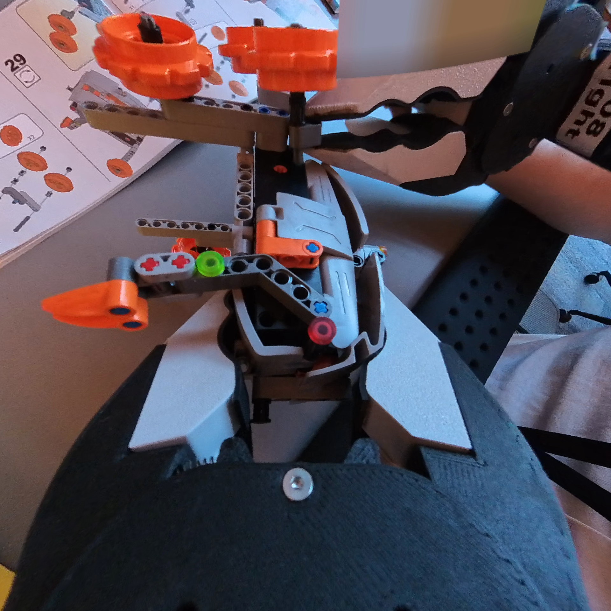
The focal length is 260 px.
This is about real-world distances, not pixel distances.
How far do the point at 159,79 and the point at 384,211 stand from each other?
0.706ft

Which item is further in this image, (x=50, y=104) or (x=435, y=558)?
(x=50, y=104)

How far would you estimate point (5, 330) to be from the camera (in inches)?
6.20

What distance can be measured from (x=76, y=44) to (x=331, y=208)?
0.23 metres

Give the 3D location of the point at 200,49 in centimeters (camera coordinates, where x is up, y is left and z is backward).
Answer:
(9.7, 4.0, -9.7)

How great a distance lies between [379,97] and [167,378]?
139mm

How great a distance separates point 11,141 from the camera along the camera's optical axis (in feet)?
0.56

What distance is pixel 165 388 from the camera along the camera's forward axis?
7.4 cm

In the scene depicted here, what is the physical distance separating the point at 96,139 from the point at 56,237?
2.96 inches

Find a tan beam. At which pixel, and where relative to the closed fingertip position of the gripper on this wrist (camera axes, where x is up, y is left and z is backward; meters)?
(185, 122), offset (0.065, 0.052, 0.041)

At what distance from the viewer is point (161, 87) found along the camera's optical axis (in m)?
0.09

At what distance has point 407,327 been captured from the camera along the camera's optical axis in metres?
0.10

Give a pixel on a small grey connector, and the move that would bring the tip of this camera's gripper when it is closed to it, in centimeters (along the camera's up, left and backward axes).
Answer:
(305, 135), offset (6.0, -0.1, 4.0)

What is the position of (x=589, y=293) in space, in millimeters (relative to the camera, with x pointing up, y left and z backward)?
(71, -1649, -1490)

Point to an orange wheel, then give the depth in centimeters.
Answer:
(149, 59), 8.7 centimeters

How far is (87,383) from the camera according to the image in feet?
0.55

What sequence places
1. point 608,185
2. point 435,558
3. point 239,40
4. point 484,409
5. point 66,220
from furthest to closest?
point 608,185 → point 66,220 → point 239,40 → point 484,409 → point 435,558

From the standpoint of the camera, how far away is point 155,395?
72 mm

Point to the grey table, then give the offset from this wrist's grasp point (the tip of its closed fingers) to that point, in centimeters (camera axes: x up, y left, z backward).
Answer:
(66,380), offset (-6.2, 15.2, -1.1)

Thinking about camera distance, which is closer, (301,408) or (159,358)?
(159,358)

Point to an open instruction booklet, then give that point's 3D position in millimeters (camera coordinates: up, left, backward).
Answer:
[49,138], at (114, 175, -175)

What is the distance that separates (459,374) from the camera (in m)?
0.08
